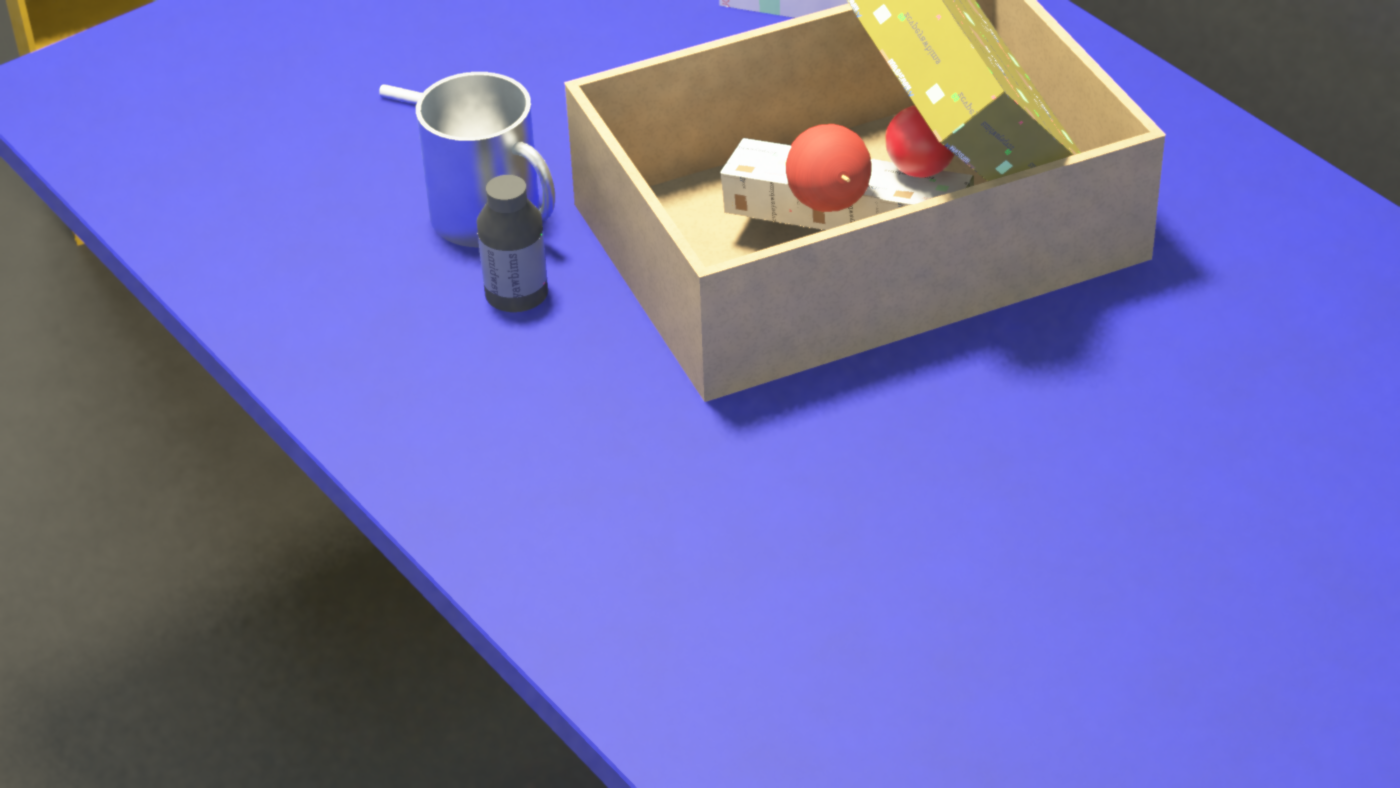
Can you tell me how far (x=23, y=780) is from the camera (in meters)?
2.684

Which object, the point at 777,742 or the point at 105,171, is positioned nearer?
the point at 777,742

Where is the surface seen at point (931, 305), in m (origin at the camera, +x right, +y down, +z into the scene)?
(0.174, -0.066, 1.973)

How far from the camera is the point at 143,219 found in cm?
211.8

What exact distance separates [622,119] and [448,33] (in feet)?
0.970

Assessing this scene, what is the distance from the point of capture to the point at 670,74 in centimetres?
206.2

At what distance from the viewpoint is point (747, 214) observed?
6.703ft

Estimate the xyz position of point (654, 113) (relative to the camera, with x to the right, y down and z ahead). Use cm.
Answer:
(-3.6, -22.2, 208.0)

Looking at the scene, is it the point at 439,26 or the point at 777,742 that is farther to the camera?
the point at 439,26

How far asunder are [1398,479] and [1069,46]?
0.435 meters

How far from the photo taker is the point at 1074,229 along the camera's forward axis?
198.6 centimetres

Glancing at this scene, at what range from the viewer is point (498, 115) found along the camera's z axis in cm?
209.4

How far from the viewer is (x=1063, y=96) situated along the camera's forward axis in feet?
6.838

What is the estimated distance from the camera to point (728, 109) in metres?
2.109

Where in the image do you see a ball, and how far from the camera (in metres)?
(915,145), 1.965 metres

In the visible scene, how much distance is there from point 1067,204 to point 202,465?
1.371 meters

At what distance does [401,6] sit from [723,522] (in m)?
0.710

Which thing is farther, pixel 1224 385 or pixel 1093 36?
pixel 1093 36
